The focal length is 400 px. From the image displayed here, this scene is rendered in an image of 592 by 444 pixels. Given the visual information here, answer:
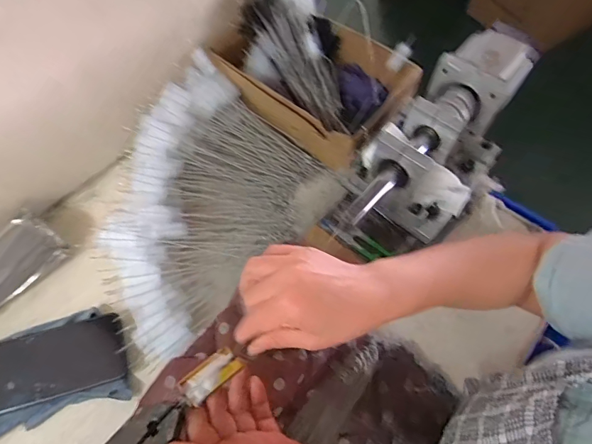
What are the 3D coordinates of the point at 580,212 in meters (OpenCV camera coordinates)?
(1.273, -0.043, 1.790)

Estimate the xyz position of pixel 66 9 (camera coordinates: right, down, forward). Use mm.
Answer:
(-268, -248, 468)

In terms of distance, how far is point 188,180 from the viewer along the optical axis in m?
0.558

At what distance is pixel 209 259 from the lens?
0.513 meters

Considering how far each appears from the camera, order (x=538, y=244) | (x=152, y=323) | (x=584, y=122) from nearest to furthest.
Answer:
(x=538, y=244), (x=152, y=323), (x=584, y=122)

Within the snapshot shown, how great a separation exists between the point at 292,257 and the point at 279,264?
1.2cm

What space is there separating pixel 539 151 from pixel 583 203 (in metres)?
0.310

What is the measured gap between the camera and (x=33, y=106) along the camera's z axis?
495 millimetres

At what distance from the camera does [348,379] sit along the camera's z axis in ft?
1.504

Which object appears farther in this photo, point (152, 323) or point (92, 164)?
point (92, 164)

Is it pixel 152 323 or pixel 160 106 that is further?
pixel 160 106

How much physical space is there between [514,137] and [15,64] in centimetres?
179.8

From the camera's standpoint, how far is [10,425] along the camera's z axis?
1.441 ft

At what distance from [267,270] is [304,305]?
0.160 ft

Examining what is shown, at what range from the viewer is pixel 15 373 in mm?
452

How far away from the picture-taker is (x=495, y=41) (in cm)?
49.6

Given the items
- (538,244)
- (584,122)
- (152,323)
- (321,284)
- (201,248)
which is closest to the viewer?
(321,284)

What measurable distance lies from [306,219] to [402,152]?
0.205 metres

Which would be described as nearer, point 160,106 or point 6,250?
point 6,250

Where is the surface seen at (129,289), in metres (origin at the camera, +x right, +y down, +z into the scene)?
(-0.193, 0.078, 0.465)

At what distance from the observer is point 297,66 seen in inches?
24.15

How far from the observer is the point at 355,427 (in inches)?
17.29
